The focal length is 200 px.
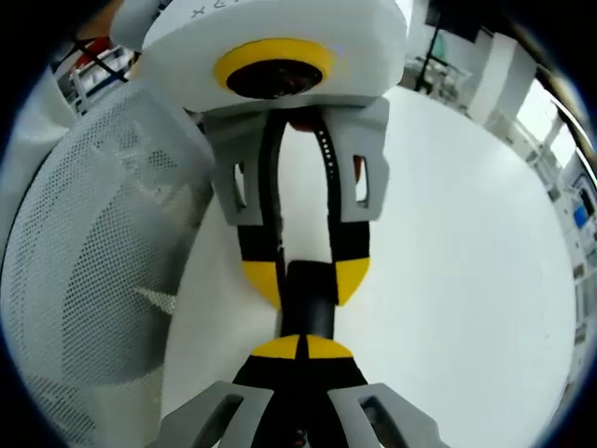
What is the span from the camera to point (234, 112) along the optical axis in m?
0.072

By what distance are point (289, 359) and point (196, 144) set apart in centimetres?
22.2

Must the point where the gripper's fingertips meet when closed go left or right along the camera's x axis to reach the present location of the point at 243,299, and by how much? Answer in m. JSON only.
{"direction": "left", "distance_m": 0.057}

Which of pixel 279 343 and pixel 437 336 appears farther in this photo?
pixel 437 336

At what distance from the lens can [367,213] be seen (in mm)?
98

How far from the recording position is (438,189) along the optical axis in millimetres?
209

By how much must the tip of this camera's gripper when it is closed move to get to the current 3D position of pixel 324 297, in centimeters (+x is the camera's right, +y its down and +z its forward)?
(0.6, -1.4, 0.9)

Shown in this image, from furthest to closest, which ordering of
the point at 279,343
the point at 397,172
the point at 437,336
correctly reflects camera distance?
1. the point at 397,172
2. the point at 437,336
3. the point at 279,343

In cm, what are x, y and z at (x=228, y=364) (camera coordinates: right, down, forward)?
(-5.7, 9.8, 12.5)

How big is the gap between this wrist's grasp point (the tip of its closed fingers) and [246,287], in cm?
6.3

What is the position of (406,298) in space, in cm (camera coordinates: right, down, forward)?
(9.4, 5.2, 15.1)

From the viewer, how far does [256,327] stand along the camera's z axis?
14.0 centimetres

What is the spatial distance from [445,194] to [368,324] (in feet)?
0.657

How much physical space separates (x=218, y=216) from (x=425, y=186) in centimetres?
24.8

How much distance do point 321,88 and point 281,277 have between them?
111 mm

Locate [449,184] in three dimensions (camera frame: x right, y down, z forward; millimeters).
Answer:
(215, -79, 217)

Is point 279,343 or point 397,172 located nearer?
point 279,343

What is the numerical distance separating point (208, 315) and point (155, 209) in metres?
0.115

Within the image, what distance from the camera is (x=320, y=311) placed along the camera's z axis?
0.430 feet

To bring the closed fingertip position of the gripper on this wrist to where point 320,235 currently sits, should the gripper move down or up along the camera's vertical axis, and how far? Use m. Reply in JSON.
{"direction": "up", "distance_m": 0.059}

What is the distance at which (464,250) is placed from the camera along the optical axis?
172mm

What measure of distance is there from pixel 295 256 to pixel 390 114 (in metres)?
0.337

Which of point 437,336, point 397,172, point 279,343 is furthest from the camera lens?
point 397,172

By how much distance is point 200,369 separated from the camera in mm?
120

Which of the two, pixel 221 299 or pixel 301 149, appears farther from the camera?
pixel 301 149

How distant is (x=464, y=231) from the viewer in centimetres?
18.3

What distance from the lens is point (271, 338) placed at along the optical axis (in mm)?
137
